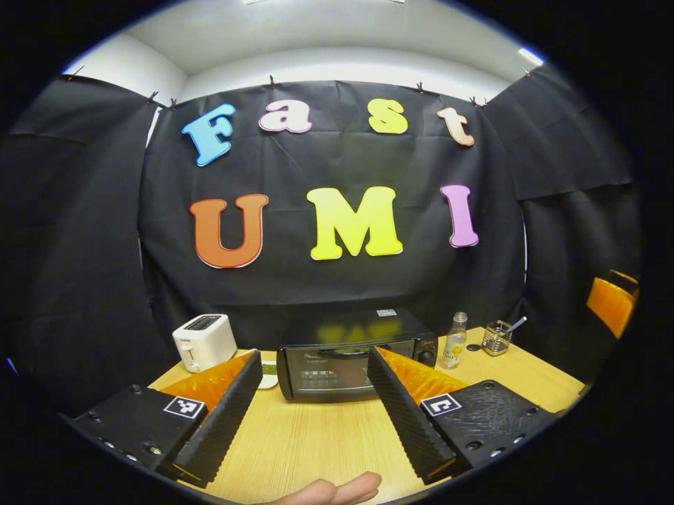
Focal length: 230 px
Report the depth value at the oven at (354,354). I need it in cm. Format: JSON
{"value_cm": 38.2}
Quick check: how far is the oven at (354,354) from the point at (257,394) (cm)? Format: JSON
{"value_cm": 30.1}
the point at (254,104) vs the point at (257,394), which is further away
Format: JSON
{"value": "point at (254,104)"}
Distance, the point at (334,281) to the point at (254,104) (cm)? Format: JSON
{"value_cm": 96.8}
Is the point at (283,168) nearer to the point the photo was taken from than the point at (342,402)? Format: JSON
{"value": false}
